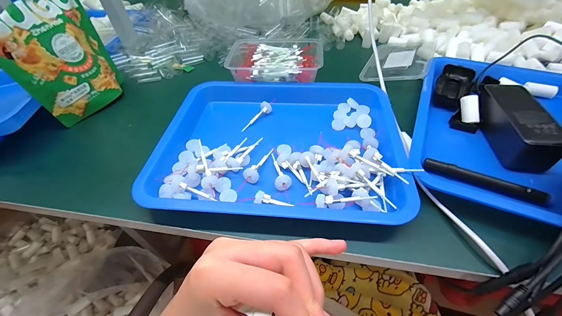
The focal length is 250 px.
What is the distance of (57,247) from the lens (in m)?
0.692

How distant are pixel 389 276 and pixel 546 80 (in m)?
0.432

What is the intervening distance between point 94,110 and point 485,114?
0.649 m

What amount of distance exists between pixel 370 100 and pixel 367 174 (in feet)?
0.532

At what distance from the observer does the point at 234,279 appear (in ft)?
0.427

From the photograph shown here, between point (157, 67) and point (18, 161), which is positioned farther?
point (157, 67)

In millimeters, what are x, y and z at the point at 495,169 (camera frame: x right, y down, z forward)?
(283, 16, 330)

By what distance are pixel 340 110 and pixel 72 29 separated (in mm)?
461

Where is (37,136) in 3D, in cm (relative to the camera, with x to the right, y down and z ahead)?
(-39.9, -3.6, 40.9)

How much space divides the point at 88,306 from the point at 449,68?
37.24 inches

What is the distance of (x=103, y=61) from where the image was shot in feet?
1.556

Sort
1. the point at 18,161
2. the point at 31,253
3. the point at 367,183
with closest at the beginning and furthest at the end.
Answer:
1. the point at 367,183
2. the point at 18,161
3. the point at 31,253

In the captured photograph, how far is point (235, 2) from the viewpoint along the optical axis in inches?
22.70

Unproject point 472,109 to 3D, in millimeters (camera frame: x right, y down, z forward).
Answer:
(282, -71, 368)

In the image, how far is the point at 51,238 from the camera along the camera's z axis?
70.0 centimetres

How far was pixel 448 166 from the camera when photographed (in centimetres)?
31.6

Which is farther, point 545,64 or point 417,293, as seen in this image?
point 545,64

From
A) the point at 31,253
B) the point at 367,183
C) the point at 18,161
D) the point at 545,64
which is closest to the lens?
the point at 367,183

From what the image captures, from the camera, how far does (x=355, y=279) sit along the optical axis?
18.03 inches

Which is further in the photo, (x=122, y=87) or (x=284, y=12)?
(x=284, y=12)

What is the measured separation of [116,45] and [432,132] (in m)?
0.701

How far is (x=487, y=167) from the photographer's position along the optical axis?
13.12 inches

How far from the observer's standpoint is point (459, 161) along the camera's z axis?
34.4 centimetres
